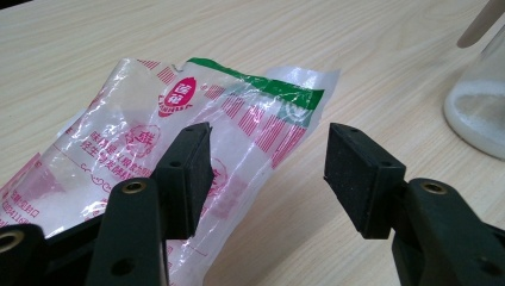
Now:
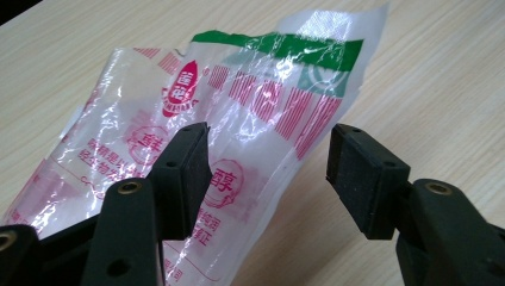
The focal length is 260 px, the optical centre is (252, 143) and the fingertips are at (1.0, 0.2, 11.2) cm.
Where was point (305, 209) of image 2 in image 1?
[273, 213]
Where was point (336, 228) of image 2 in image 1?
[295, 231]
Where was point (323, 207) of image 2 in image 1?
[287, 212]
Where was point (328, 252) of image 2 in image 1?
[287, 249]
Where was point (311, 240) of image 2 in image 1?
[274, 240]
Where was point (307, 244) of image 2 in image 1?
[270, 244]
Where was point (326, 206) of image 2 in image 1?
[290, 211]
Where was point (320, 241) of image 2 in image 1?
[281, 241]
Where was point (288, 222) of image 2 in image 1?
[258, 223]
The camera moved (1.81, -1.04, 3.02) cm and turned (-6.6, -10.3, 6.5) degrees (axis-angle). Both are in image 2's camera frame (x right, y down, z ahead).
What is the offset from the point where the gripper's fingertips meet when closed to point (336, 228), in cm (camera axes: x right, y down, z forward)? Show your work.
In image 1: (295, 231)
Lens distortion: small
Corrected for the turn = (295, 231) rotated by (6.6, 10.3, -6.5) degrees = (351, 194)
Parallax in y = 194 − 228 = -34 px
Pixels from centre = 194 − 143 = 51 px
Depth = (focal length × move down − pixels from centre × move ahead) / parallax = (260 × (-1.04) − 51 × 3.02) / (-34) = (-270.4 − 154.02) / (-34) = -424.42 / (-34) = 12.5 cm
Right of the camera = (x − centre x) × depth / focal length = (336 − 252) × 12.5 / 260 = 4.0 cm
Down from the camera = (y − centre y) × depth / focal length = (228 − 143) × 12.5 / 260 = 4.1 cm
From the fingertips = (right, down, depth) − fingertips = (4.0, 4.1, 12.5) − (1.0, 0.2, 11.2) = (3.0, 3.9, 1.3) cm
Between the fingers? no
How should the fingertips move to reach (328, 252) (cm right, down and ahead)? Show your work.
In image 1: (287, 249)
Lens distortion: small
Corrected for the turn = (287, 249) rotated by (6.6, 10.3, -6.5) degrees = (344, 212)
Parallax in y = 212 − 252 = -40 px
Pixels from centre = 212 − 143 = 69 px
Depth = (focal length × move down − pixels from centre × move ahead) / parallax = (260 × (-1.04) − 69 × 3.02) / (-40) = (-270.4 − 208.38) / (-40) = -478.78 / (-40) = 12.0 cm
Right of the camera = (x − centre x) × depth / focal length = (328 − 252) × 12.0 / 260 = 3.5 cm
Down from the camera = (y − centre y) × depth / focal length = (252 − 143) × 12.0 / 260 = 5.0 cm
From the fingertips = (right, down, depth) − fingertips = (3.5, 5.0, 12.0) − (1.0, 0.2, 11.2) = (2.5, 4.8, 0.8) cm
Between the fingers? no
